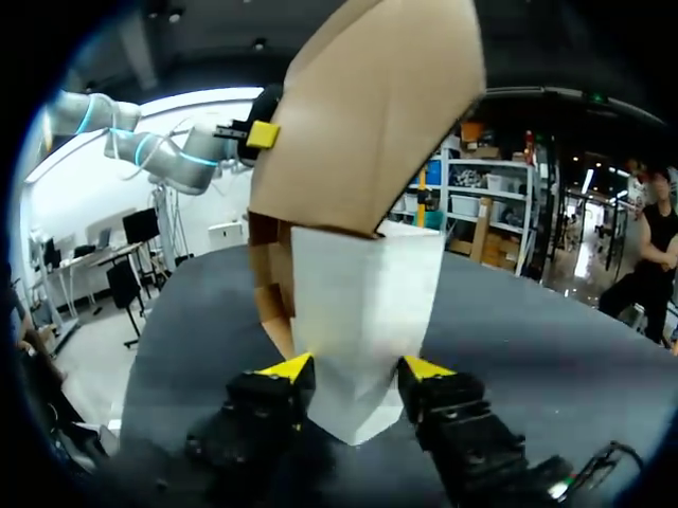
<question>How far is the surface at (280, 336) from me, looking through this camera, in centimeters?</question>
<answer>About 23 centimeters</answer>
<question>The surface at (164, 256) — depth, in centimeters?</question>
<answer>About 129 centimeters</answer>
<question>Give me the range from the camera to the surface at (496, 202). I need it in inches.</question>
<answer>About 80 inches</answer>
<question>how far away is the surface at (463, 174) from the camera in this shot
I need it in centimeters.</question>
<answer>About 236 centimeters</answer>
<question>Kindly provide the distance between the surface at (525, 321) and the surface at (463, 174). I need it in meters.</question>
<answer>About 2.71 meters</answer>
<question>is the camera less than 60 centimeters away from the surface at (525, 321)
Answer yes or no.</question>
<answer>Yes</answer>
